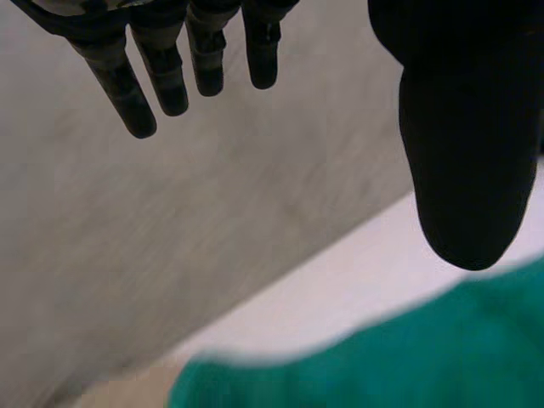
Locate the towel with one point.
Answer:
(409, 358)

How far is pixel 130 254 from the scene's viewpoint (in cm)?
55.4

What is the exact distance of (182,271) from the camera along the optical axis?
1.919ft

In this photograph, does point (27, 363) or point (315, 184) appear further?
point (315, 184)

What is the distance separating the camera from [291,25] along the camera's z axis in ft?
2.177

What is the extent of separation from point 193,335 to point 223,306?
0.072m

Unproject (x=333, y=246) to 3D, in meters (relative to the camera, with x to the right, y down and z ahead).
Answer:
(0.126, 0.081, 0.692)

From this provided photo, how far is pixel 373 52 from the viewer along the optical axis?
738 mm

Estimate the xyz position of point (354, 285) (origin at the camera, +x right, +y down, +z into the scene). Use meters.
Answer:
(0.121, 0.115, 0.491)

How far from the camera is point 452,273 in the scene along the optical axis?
1.321 ft

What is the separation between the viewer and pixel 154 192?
56.8cm

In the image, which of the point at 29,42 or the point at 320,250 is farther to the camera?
the point at 320,250

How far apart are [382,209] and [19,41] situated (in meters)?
0.721

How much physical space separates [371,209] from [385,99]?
0.251 metres

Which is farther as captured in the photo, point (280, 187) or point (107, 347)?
point (280, 187)

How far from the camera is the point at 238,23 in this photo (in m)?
0.626

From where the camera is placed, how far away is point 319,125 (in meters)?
0.687

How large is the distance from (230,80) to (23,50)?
1.053 feet
